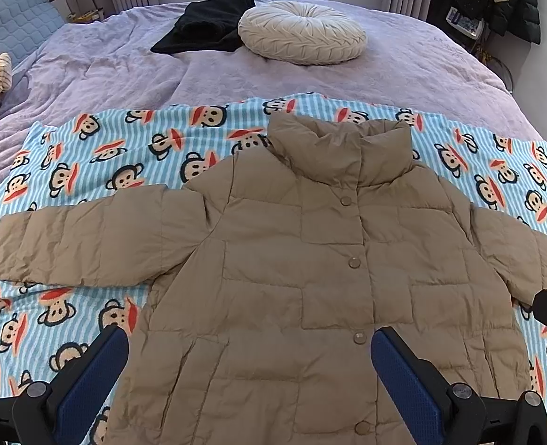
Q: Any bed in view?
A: yes
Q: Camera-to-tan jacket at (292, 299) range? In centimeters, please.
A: 34.2
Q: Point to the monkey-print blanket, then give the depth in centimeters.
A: (67, 337), 31.5 cm
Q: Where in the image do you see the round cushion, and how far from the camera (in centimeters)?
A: (302, 33), 61.8 cm
